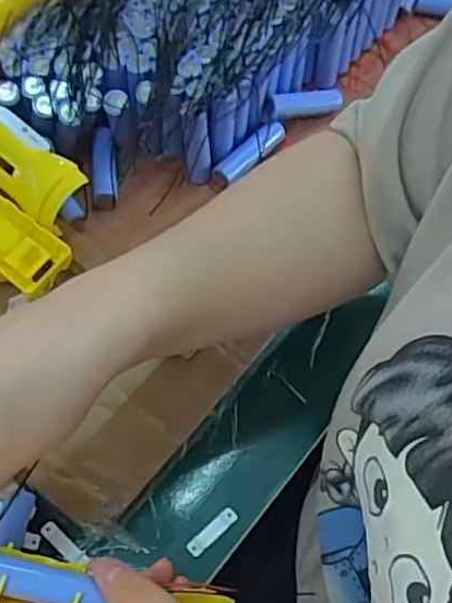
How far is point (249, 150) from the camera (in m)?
0.494
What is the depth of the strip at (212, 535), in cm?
40.9
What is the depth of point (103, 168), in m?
0.495
